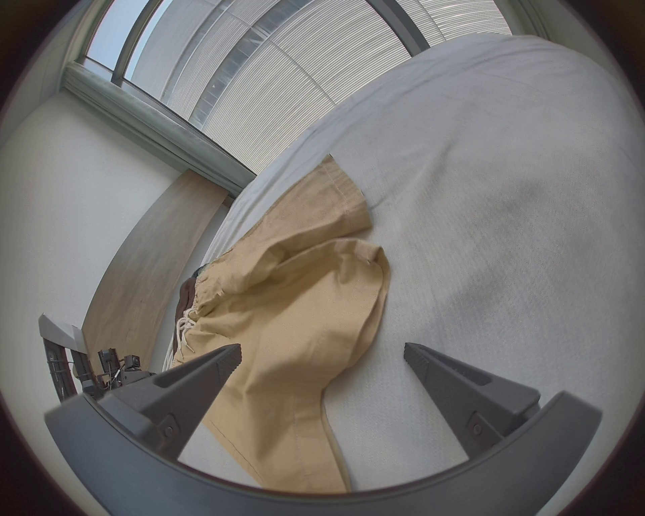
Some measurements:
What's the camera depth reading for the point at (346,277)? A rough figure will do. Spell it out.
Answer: fourteen centimetres
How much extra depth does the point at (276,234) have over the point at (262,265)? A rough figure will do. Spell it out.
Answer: ten centimetres
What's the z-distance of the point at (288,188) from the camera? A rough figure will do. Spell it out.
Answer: thirty-nine centimetres
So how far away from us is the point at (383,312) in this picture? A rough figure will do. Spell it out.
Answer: eleven centimetres
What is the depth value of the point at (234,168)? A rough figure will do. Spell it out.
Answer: one hundred nine centimetres
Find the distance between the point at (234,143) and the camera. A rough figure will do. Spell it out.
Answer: one hundred six centimetres
